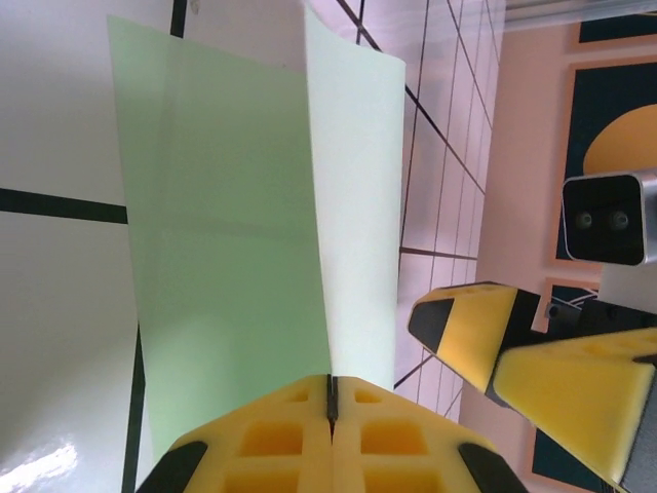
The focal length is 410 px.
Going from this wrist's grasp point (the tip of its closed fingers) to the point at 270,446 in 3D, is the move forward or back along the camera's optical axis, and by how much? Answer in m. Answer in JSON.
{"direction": "back", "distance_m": 0.020}

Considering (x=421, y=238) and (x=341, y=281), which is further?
(x=421, y=238)

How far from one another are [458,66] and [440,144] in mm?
90

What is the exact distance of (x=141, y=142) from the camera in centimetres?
9.4

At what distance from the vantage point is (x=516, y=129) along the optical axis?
68.0 centimetres

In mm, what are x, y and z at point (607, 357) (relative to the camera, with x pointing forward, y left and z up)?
(121, -85, -33)

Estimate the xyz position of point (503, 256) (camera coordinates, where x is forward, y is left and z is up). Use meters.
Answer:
(0.676, -0.296, -0.012)

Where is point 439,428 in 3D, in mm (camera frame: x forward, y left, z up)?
(68, -19, -30)

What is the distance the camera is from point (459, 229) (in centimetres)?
46.4

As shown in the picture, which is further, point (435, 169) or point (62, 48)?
point (435, 169)

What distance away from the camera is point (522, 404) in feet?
0.430

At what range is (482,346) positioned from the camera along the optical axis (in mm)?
206

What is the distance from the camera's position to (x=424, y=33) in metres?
0.274

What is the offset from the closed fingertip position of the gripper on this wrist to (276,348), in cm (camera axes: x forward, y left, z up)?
(6.0, 2.0, -0.4)

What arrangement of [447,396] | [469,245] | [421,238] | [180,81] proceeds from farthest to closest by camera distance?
[469,245] → [447,396] → [421,238] → [180,81]

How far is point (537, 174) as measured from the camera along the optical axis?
2.180 feet

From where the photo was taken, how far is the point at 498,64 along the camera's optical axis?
0.619 meters

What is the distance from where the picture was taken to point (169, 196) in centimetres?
10.3

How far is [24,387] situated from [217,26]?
9.8 cm

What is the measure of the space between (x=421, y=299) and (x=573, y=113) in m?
0.617

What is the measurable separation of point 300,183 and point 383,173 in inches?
3.53

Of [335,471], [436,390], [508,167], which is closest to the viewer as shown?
[335,471]

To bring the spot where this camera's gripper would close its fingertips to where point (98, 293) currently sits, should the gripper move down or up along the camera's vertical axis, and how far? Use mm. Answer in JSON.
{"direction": "up", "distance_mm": 25}

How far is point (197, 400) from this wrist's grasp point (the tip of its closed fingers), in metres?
0.048

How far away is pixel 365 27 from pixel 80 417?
191 millimetres
